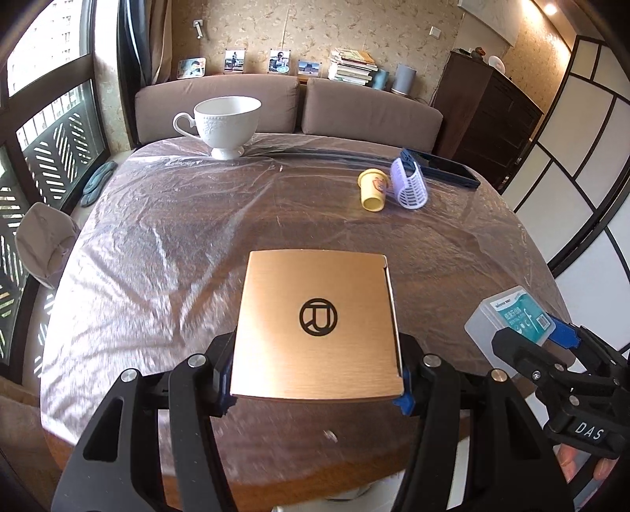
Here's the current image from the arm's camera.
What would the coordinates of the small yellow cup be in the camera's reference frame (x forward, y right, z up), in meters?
(0.245, 0.064, 0.071)
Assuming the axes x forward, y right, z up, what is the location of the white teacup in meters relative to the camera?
(0.223, -0.099, 0.144)
